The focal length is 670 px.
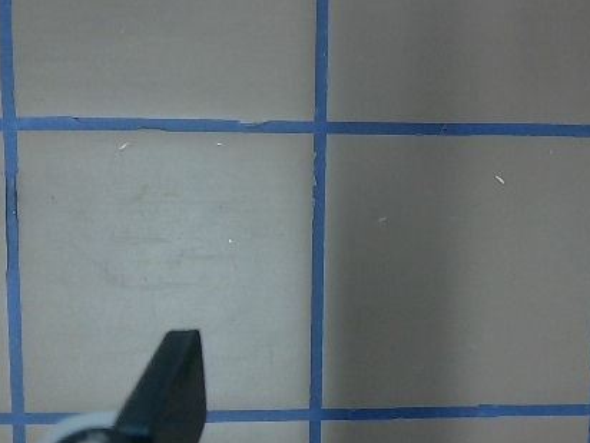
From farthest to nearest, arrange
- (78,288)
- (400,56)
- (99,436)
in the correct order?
(78,288), (400,56), (99,436)

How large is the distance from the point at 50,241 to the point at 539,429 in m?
0.43

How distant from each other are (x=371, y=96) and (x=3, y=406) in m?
0.39

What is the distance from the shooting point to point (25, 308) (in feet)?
1.82

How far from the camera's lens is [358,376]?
22.05 inches

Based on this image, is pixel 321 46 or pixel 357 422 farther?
pixel 357 422

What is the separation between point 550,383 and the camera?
1.832ft

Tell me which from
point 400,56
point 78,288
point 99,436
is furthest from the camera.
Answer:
point 78,288

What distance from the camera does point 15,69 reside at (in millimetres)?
526

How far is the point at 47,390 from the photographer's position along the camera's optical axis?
1.858ft

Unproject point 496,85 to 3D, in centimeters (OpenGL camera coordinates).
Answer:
(16.1, 10.9, -52.0)

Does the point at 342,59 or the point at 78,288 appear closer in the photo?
the point at 342,59

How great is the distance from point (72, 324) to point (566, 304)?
1.323 ft

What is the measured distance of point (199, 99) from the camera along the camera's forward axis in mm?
527

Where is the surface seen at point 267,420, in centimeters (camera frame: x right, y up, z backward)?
(-2.2, -16.4, -56.8)

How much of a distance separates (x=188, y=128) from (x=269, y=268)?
129 mm

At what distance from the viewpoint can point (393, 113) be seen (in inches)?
20.67

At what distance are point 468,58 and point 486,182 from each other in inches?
3.99

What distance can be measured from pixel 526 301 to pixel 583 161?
0.12 metres

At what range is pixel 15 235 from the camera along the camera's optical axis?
0.55 meters

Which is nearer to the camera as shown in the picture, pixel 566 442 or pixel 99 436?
pixel 99 436

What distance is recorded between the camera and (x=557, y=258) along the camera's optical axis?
541 millimetres

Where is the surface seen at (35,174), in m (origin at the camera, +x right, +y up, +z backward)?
(-0.201, 0.037, -0.538)
